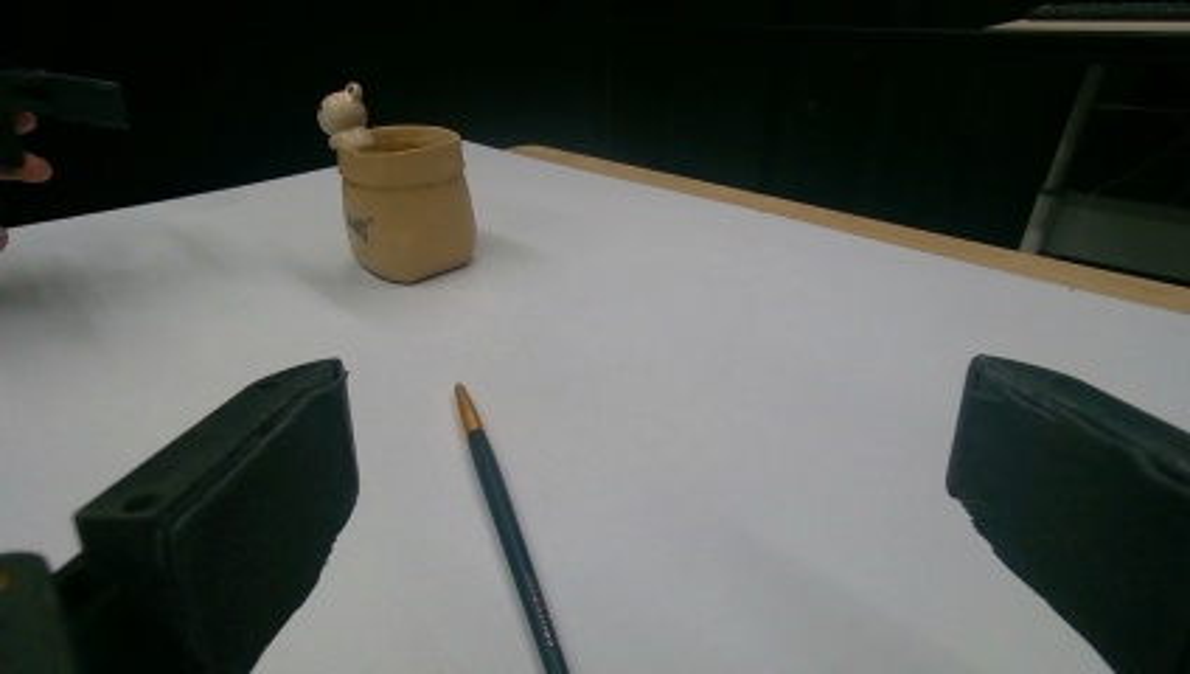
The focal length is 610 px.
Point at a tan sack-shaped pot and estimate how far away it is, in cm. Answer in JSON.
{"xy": [408, 200], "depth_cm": 33.9}
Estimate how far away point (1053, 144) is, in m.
1.367
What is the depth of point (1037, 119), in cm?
135.9
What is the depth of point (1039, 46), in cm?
89.2
